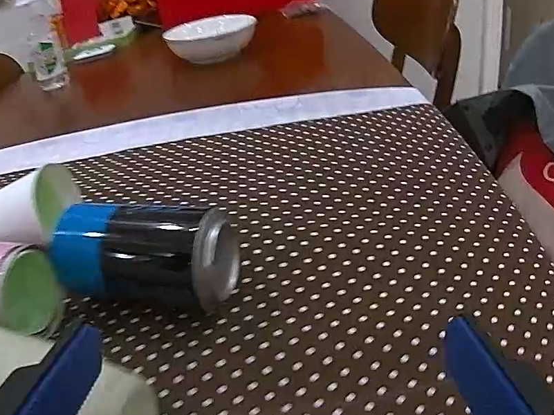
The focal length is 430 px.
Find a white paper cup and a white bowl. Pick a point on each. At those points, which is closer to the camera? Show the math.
White paper cup: pixel (25, 204), depth ≈ 29.4 cm
White bowl: pixel (210, 37), depth ≈ 66.8 cm
Depths: 29.4 < 66.8
Closer to the camera: white paper cup
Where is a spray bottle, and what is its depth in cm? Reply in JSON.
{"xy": [45, 46], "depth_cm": 72.4}
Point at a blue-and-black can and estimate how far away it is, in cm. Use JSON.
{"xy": [146, 256], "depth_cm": 23.9}
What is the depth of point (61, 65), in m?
0.77
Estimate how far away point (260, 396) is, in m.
0.21
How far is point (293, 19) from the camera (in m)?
0.93
